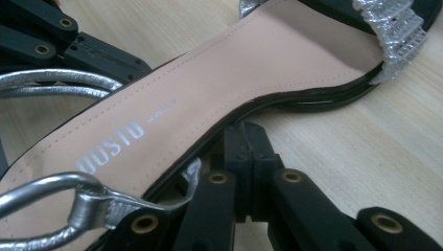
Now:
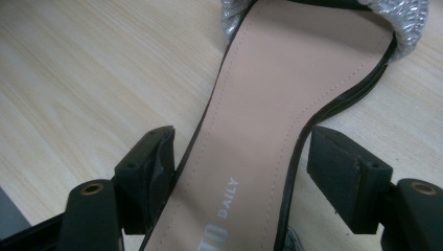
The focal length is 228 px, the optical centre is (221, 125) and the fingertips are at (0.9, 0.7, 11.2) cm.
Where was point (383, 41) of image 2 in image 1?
[372, 61]
